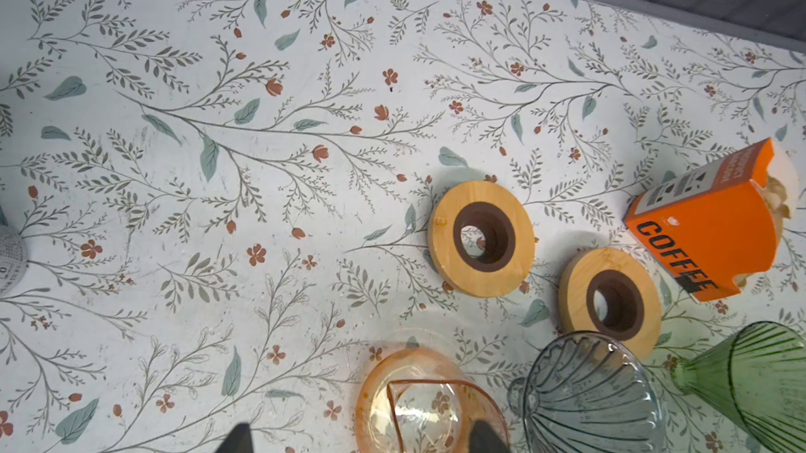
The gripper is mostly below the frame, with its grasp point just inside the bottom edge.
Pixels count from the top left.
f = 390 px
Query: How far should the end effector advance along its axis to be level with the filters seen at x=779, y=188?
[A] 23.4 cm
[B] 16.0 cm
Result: A
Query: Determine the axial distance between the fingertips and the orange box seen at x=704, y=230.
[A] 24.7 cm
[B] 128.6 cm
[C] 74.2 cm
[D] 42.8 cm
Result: A
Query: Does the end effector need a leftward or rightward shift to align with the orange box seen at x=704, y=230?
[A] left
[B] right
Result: B
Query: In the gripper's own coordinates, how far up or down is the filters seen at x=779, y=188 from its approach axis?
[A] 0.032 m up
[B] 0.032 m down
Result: B
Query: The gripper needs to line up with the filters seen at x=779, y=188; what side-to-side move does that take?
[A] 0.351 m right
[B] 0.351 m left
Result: A
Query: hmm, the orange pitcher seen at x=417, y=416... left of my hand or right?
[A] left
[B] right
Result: B
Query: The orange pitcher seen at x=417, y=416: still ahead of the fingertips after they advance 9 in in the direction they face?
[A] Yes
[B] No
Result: B
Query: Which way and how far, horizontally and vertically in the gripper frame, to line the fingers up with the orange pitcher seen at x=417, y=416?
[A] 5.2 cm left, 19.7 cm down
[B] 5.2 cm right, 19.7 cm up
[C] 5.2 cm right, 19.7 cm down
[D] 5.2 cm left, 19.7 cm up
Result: C
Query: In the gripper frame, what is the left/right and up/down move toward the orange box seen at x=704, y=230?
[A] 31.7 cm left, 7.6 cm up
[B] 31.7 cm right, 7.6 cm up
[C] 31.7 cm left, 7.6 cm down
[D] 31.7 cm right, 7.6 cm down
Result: D
